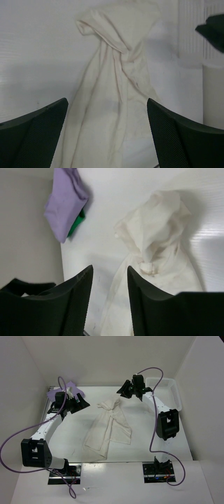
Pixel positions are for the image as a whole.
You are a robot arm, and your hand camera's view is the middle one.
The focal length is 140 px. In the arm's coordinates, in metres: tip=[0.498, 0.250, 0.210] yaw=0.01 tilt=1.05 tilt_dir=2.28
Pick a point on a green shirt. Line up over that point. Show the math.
Green shirt: at (75, 224)
Spot straight below the gripper: (176, 252)
Gap right in the image ≈ -0.391 m
Gap up in the image ≈ 0.064 m
Image right, in the arm's axes = (cos(yaw), sin(yaw)) = (cos(0.01), sin(0.01)) = (1.000, 0.010)
Image up, in the arm's axes = (-sin(yaw), cos(yaw)) = (-0.010, 1.000)
Move = gap right · image right + gap up · image up = -0.391 · (1.000, 0.010) + 0.064 · (-0.010, 1.000) = (-0.392, 0.060) m
Target = tip + move = (0.498, 0.250) + (-0.392, 0.060) = (0.106, 0.310) m
Length of the move = √((-0.392)² + 0.060²) = 0.397 m
Lined up before the move (within 0.02 m)? 0.397 ≥ 0.02, so no
